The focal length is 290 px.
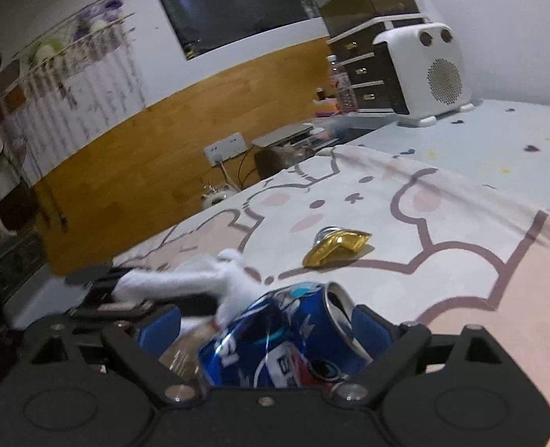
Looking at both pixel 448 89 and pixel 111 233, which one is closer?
pixel 448 89

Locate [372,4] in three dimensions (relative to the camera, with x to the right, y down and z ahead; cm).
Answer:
(28.1, -63.2, 63.5)

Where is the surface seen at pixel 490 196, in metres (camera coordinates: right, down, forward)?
(0.231, -0.031, 0.252)

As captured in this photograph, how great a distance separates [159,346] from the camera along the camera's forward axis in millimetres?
105

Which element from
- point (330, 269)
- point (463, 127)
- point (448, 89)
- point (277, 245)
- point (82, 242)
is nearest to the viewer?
point (330, 269)

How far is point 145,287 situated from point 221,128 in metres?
1.077

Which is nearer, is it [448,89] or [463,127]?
[463,127]

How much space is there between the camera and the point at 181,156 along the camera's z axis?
1154 millimetres

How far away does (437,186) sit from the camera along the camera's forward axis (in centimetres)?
31.7

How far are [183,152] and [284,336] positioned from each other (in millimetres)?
1146

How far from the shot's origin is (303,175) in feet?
1.874

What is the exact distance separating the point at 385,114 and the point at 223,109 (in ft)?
2.179

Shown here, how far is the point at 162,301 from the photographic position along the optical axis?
187 mm

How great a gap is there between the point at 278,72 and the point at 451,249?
1.145 m

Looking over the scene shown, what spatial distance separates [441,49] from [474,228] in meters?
0.529

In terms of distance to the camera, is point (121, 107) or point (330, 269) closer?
point (330, 269)

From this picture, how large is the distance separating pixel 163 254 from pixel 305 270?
0.305m

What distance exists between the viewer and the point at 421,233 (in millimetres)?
271

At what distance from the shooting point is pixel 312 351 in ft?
0.417

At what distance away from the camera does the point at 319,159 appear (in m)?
0.623

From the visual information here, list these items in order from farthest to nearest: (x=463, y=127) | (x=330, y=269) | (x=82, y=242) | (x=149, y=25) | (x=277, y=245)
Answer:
(x=82, y=242) → (x=149, y=25) → (x=463, y=127) → (x=277, y=245) → (x=330, y=269)

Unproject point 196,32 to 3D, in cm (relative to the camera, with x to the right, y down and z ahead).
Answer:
(-33.3, -83.4, 104.7)

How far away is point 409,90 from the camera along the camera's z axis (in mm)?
551
